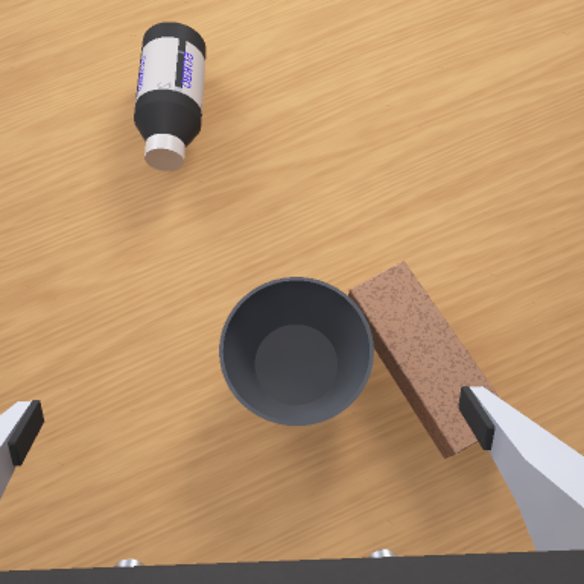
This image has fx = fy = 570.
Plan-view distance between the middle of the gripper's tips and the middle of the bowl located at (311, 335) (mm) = 73
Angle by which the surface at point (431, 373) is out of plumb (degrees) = 90
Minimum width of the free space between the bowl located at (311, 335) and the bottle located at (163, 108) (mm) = 129
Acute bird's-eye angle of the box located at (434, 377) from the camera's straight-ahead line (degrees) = 28
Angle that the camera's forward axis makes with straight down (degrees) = 21
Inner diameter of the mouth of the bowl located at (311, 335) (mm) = 92
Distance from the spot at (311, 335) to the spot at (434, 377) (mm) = 88
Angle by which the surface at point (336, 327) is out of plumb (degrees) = 28
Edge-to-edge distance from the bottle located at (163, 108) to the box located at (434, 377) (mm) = 163
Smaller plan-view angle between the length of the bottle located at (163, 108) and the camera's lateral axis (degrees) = 90
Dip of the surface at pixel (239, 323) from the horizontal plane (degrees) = 70
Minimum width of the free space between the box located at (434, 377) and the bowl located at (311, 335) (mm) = 10
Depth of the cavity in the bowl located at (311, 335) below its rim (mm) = 40
